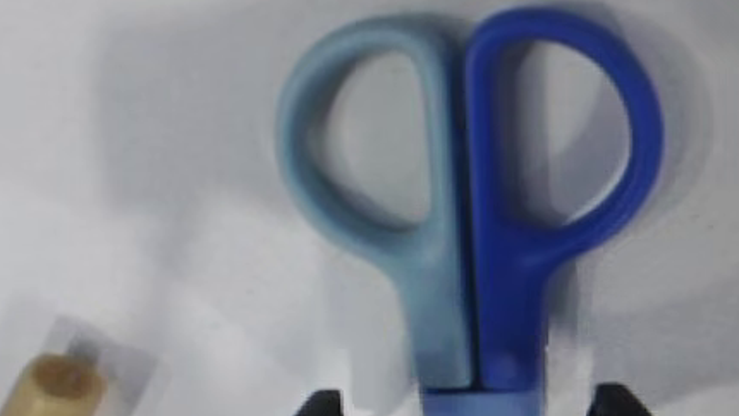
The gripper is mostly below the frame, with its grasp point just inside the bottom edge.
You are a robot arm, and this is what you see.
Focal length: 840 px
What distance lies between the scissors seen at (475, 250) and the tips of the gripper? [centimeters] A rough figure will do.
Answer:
2 cm.
